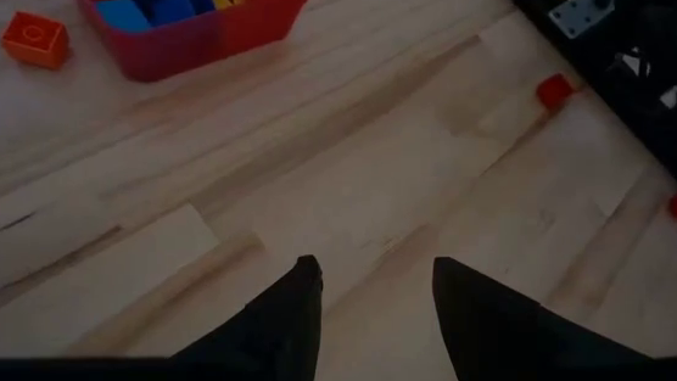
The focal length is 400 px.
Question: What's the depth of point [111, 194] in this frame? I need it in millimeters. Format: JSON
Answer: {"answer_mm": 298}

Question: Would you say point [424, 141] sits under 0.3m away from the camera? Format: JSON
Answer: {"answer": false}

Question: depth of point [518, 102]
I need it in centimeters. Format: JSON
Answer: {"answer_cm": 49.4}

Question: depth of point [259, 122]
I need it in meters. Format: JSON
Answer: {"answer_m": 0.365}

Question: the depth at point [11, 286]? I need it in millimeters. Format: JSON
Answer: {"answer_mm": 255}

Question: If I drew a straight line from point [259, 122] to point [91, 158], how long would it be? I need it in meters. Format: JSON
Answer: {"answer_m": 0.137}

